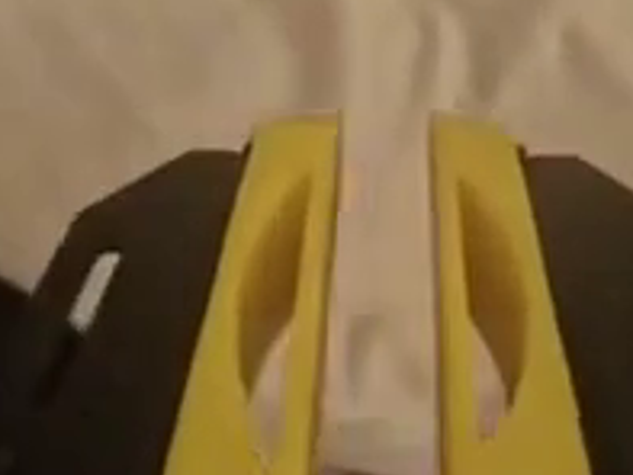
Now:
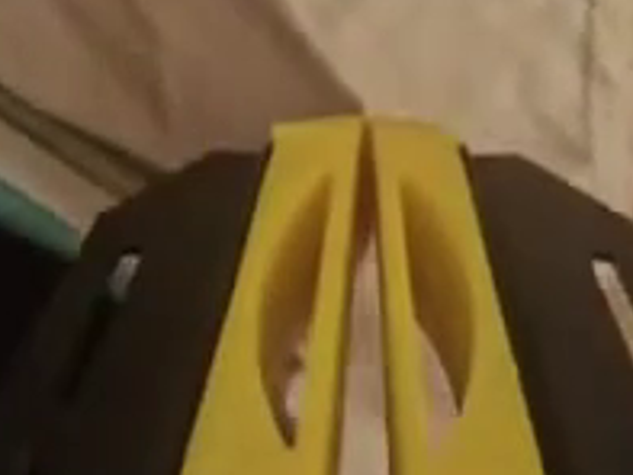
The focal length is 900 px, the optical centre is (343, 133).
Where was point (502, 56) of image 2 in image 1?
out of view
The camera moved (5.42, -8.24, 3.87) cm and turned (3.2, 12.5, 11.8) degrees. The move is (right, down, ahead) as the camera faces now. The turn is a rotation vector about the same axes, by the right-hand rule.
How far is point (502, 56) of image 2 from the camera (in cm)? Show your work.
Match in image 1: out of view, so can't triangulate
Depth by eye ≈ 37.7 cm
